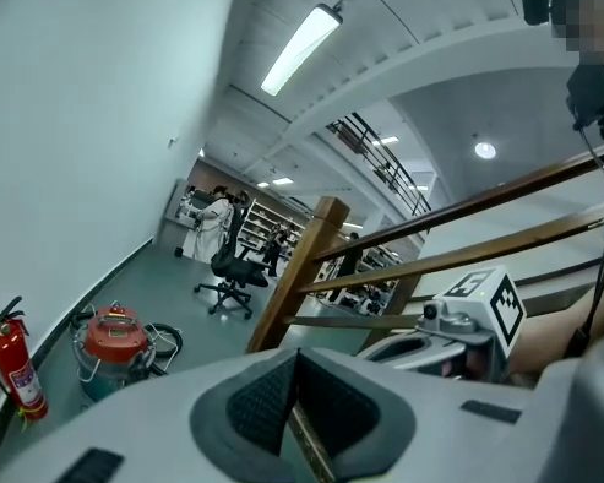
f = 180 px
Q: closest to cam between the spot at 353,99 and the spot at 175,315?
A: spot at 175,315
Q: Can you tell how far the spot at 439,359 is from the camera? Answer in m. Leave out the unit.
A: 0.11
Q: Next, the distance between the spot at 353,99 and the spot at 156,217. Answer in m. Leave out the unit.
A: 2.55
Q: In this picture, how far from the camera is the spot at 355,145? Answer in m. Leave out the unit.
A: 3.36
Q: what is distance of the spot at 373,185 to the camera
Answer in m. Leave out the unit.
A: 3.45
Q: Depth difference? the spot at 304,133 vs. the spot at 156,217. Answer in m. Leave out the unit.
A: 0.48
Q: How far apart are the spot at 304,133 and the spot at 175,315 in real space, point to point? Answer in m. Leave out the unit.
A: 2.64
